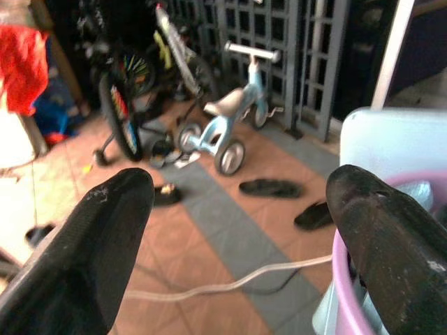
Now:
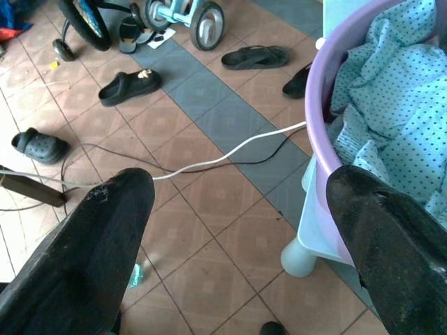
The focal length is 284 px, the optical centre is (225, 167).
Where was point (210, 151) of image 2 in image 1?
[219, 273]
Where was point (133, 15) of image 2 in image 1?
[167, 138]
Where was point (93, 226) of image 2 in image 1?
on the gripper
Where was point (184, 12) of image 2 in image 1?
[210, 143]
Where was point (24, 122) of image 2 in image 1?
[44, 216]
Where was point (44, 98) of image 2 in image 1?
[70, 196]
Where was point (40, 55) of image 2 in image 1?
[78, 158]
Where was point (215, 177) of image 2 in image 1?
[221, 302]
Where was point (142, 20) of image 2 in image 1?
[173, 143]
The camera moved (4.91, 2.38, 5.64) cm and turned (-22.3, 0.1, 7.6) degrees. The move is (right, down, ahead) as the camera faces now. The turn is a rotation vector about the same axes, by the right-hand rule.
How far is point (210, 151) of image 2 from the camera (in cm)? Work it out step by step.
Match in image 1: (219, 273)
Lens distortion: small
With the camera's turn undone = (219, 273) rotated by (22.3, -0.1, -7.6) degrees = (225, 158)
Parallax in x = 225 - 210 = 15 px
Pixels from centre = 225 - 225 = 0 px
Depth = (focal length × move right - pixels from centre × move ahead) / parallax = (284 × 4.91 - 0 × 5.64) / 15 = (1394.44 - 0) / 15 = 1394.44 / 15 = 93.0 cm
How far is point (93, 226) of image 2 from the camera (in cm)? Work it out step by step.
Match in image 1: it moves with the camera, so can't triangulate
Depth by eye ≈ 6.3 cm
